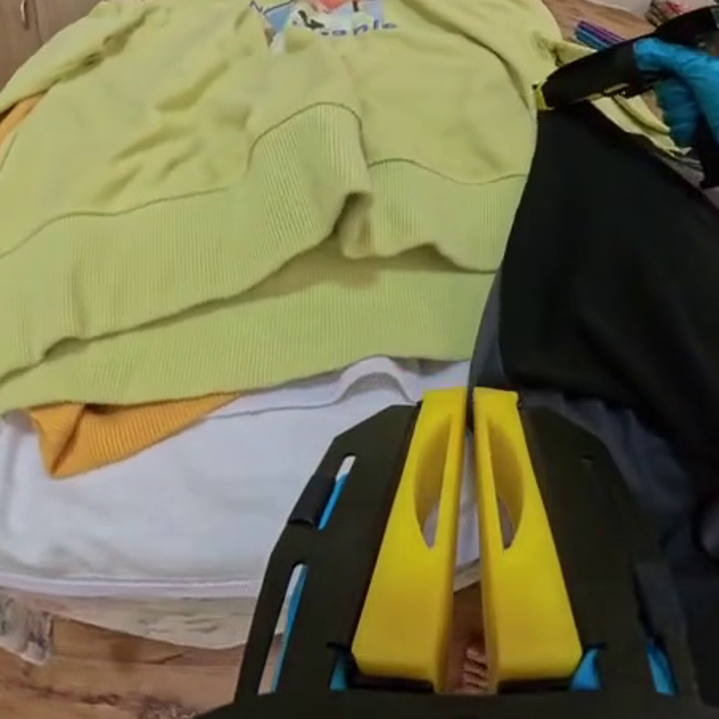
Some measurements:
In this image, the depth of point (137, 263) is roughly 203 mm.
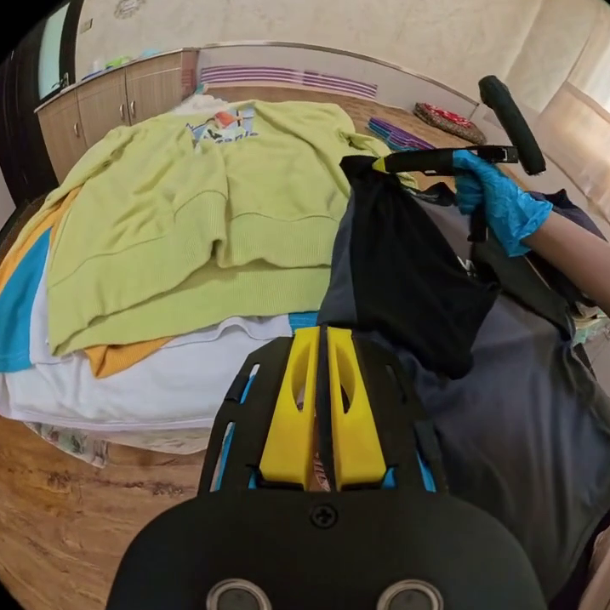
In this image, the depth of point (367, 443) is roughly 63 mm.
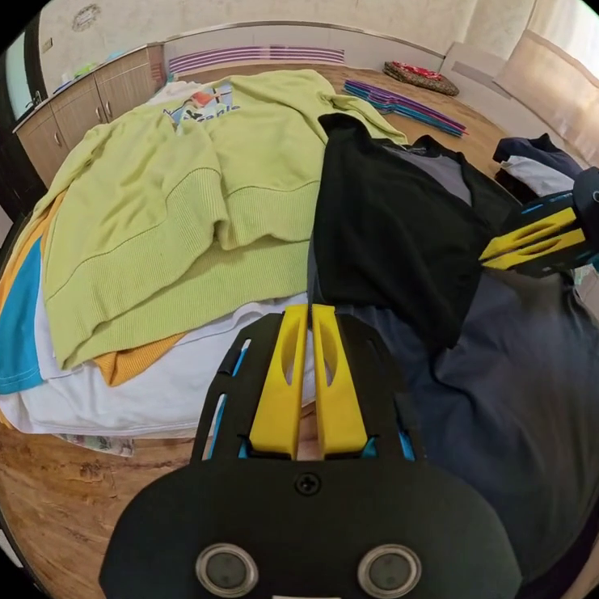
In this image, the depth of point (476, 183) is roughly 327 mm.
